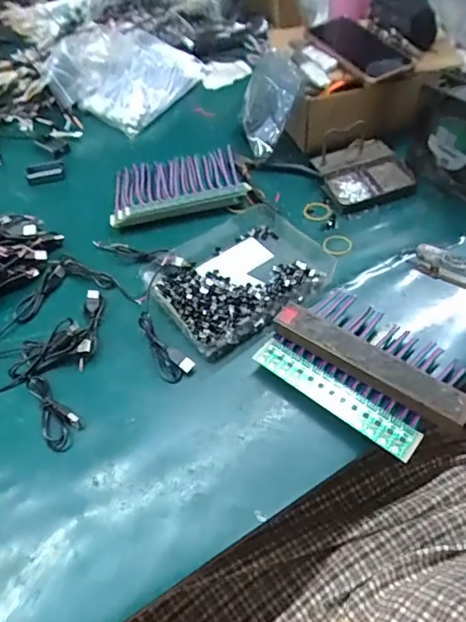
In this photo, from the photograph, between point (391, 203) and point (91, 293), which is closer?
point (91, 293)

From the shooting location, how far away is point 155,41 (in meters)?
0.800

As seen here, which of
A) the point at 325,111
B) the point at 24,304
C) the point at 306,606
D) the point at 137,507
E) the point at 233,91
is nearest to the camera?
the point at 137,507

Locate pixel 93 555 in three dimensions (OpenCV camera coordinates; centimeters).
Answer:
(-11.1, 19.4, 37.9)

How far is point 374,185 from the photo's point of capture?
632mm

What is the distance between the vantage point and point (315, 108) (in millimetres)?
669

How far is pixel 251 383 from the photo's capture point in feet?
1.571

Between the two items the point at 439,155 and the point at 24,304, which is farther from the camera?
the point at 439,155

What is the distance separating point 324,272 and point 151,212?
0.756ft

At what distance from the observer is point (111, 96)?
776 millimetres

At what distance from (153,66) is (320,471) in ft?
2.324

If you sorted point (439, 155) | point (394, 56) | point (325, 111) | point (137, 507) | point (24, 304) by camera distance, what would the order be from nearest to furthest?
1. point (137, 507)
2. point (24, 304)
3. point (439, 155)
4. point (325, 111)
5. point (394, 56)

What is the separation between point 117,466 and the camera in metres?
0.432

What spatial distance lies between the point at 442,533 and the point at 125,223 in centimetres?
48.8

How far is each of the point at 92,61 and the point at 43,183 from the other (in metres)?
0.241

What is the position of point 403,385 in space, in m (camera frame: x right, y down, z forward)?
(0.151, 0.066, 0.423)

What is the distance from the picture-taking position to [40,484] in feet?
1.410

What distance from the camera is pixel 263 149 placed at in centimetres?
66.6

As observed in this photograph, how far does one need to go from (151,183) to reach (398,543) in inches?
20.45

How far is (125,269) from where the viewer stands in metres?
0.576

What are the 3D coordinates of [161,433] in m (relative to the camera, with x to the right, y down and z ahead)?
(-0.068, 0.115, 0.452)

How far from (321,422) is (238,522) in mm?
117

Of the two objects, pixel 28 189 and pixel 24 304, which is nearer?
pixel 24 304
